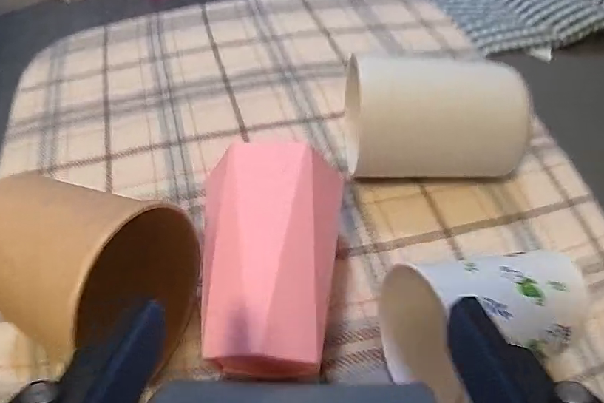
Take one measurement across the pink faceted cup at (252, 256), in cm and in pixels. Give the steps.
Real size ≈ 5.7 cm
Edges: (202, 251), (334, 266)
Size in the image = √((334 - 202)² + (266 - 251)²) = 133 px
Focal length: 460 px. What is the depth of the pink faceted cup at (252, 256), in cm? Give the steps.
Depth = focal length × real size / size in the image = 460 × 5.7 / 133 = 19.7 cm
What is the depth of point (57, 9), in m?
1.43
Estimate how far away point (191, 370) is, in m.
0.20
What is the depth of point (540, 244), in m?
0.24
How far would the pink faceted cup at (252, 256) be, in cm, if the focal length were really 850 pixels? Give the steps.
Depth = focal length × real size / size in the image = 850 × 5.7 / 133 = 36.4 cm
